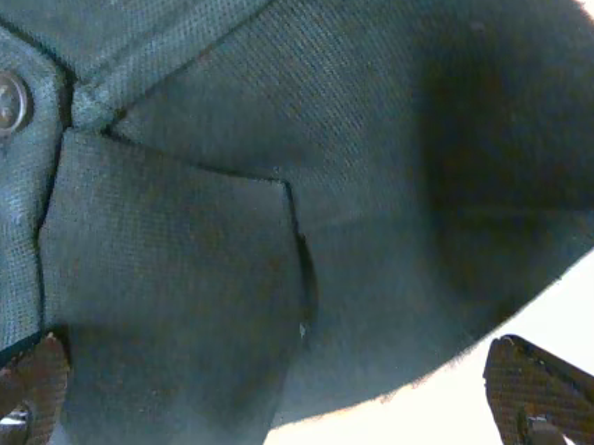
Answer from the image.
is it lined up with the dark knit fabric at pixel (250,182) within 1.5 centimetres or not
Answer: No.
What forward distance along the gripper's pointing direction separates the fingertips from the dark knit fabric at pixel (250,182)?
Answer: Approx. 0.9 inches.
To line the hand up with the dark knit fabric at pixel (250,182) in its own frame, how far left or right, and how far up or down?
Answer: 0.2 inches to the left / 1.2 inches up.
